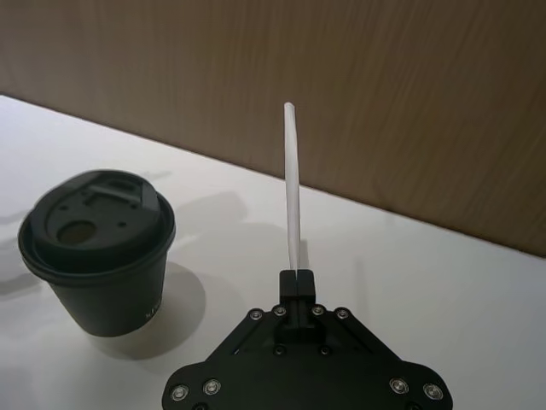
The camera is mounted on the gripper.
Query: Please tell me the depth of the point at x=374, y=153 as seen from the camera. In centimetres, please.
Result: Approximately 35 cm.
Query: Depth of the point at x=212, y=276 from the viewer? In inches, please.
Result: Approximately 11 in.
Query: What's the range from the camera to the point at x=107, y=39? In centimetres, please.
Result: Approximately 38 cm.
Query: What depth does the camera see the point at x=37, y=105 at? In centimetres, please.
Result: Approximately 47 cm.
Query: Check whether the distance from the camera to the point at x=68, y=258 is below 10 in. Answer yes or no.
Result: Yes.
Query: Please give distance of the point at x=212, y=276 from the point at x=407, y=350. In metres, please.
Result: Approximately 0.17 m.
